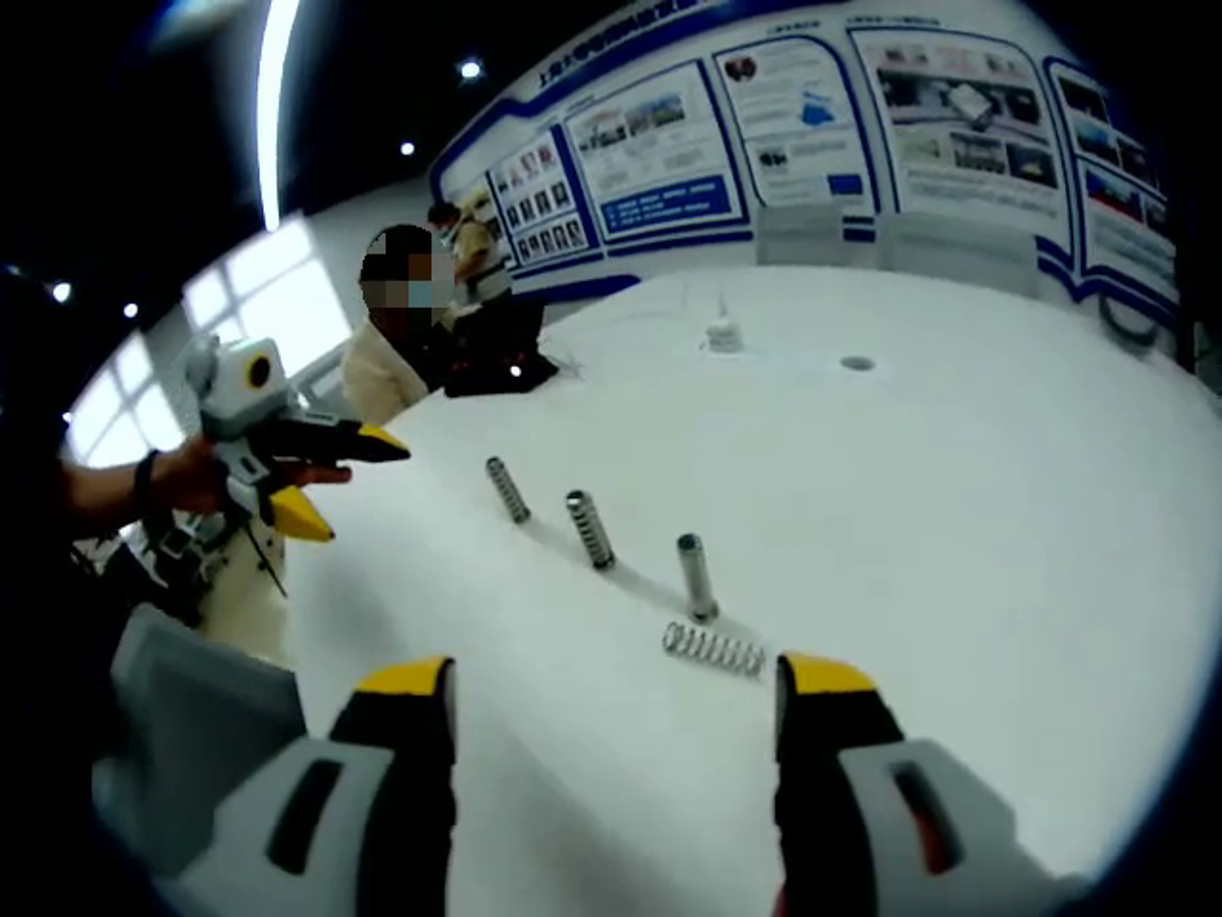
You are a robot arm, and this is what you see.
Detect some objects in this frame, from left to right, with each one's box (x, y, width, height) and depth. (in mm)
gray chair: [292, 348, 65, 70], 945 mm
black laptop: [445, 294, 113, 103], 586 mm
metal cylinder: [487, 457, 44, 66], 304 mm
wall poster: [489, 132, 101, 134], 2649 mm
metal cylinder: [565, 489, 50, 80], 225 mm
wall poster: [565, 61, 178, 180], 1867 mm
metal spring: [663, 623, 105, 55], 176 mm
metal cylinder: [676, 533, 42, 90], 196 mm
gray chair: [756, 206, 105, 60], 1526 mm

